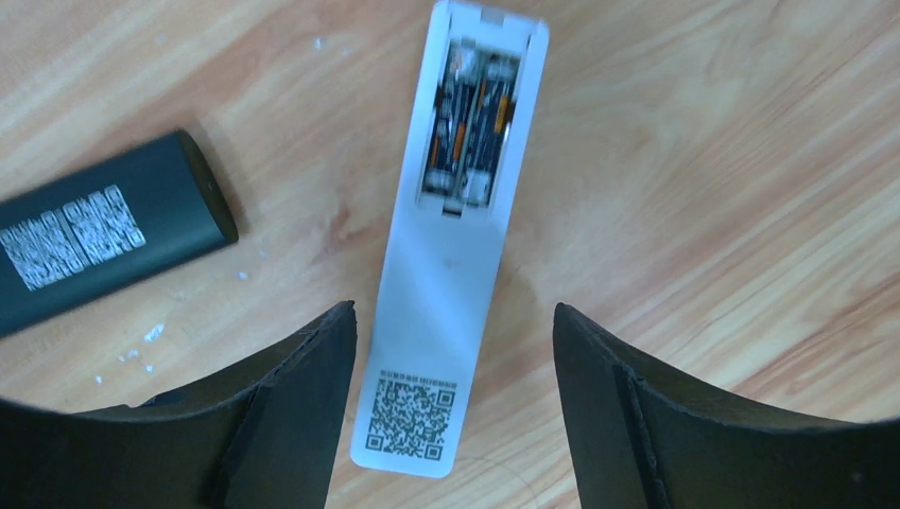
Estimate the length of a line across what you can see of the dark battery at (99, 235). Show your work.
Physical size ≈ 3.7 cm
Opposite edges: (74, 174), (121, 287)
Size in the image = √((121 - 74)² + (287 - 174)²) = 122 px
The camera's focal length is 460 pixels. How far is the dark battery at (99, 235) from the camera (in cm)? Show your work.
Depth = focal length · physical size / size in the image = 460 · 3.7 / 122 = 14.0 cm
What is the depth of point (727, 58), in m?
0.16
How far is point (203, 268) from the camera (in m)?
0.16
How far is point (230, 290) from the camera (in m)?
0.16
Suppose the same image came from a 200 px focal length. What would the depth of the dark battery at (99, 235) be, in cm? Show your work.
Depth = focal length · physical size / size in the image = 200 · 3.7 / 122 = 6.1 cm
